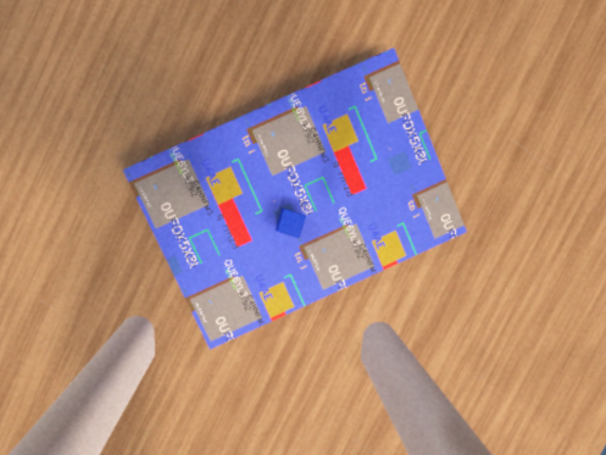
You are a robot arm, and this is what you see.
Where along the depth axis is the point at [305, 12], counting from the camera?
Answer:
10.3 inches
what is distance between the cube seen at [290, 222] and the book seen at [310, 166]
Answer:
1.9 inches
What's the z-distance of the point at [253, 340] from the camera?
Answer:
10.3 inches
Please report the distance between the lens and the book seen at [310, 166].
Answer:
9.5 inches
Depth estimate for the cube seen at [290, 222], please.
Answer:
8.8 inches
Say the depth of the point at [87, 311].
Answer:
9.5 inches
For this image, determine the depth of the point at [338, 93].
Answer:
9.6 inches
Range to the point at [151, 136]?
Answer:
9.7 inches
